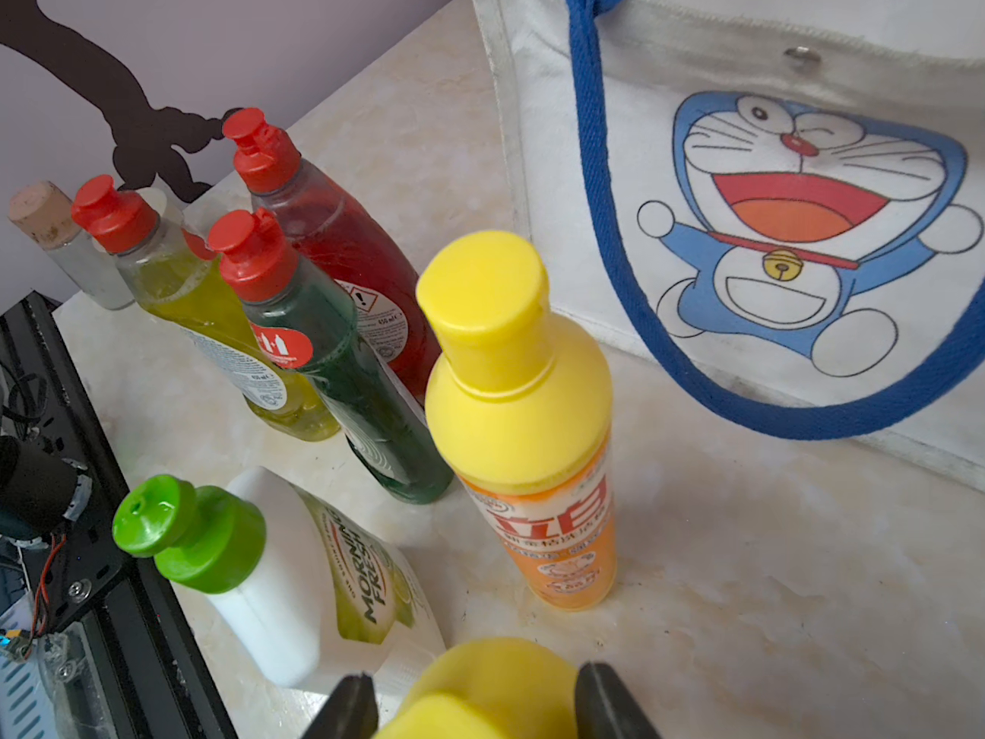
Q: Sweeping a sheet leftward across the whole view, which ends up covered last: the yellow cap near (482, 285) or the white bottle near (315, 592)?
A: the white bottle
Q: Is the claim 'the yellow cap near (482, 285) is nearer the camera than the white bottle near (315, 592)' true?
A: yes
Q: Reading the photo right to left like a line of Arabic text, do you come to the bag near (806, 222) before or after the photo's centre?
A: before
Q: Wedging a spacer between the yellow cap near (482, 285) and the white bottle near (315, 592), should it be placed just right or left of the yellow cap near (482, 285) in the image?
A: left
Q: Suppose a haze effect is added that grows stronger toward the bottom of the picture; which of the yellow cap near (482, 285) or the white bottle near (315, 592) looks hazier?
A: the white bottle
